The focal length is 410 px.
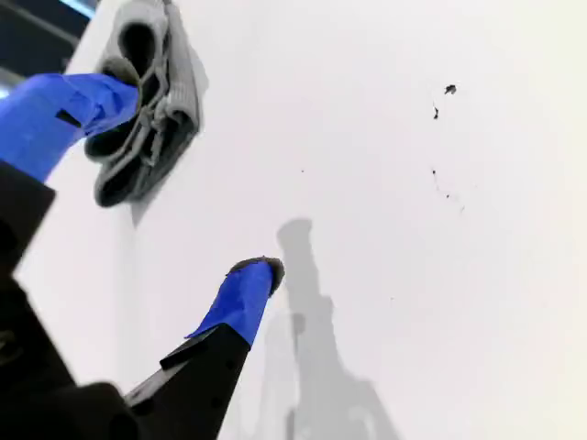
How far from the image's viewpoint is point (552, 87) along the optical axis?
0.107 m

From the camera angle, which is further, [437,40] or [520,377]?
[437,40]

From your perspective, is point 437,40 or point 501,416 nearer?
point 501,416

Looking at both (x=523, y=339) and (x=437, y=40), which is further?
(x=437, y=40)

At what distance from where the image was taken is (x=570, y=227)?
3.79 inches

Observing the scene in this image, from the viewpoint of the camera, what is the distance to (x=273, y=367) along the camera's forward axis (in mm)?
144

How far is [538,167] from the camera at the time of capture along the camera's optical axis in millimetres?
105

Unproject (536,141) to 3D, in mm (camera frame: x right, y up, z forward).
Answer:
(61, 20, 106)

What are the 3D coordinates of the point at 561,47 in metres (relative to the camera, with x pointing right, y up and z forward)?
(0.069, 0.045, 0.109)

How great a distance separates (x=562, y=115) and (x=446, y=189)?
33 mm

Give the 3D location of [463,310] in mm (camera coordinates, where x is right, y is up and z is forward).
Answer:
(43, -24, 108)

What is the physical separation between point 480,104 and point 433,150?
0.058 ft

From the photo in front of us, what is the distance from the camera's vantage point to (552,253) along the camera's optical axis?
9.8cm

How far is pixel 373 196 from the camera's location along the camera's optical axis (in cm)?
13.6

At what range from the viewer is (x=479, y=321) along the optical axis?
0.344 ft

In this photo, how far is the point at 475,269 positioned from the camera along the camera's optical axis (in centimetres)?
10.8

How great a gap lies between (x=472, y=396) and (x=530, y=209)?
4.8cm

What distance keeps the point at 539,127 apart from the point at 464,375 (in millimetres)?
66

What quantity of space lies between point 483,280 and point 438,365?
25mm

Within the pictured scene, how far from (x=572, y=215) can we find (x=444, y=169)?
3.5 cm

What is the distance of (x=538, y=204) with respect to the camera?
0.102 m
